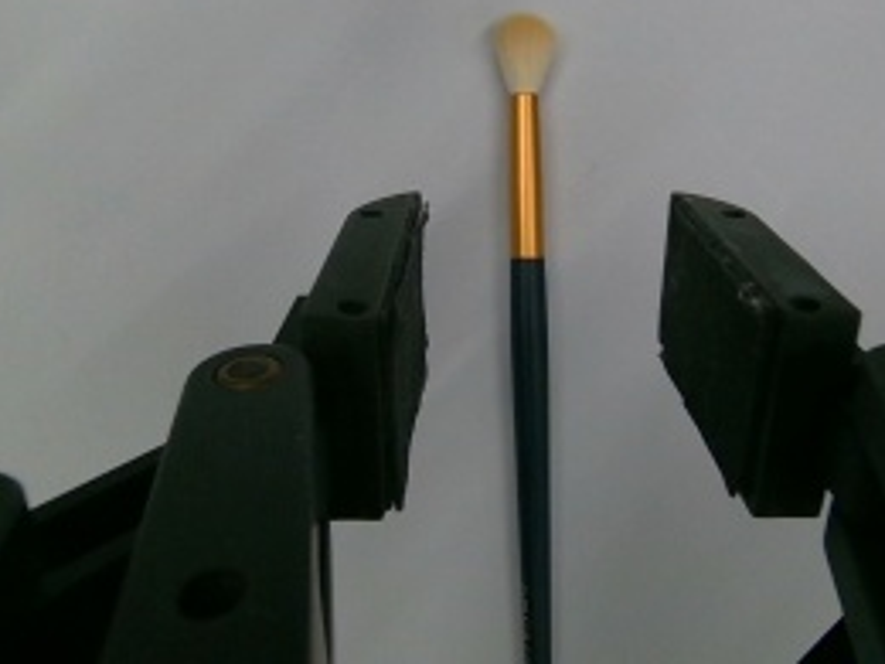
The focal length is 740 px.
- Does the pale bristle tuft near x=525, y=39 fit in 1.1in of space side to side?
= yep
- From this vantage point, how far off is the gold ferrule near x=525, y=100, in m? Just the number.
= 0.16
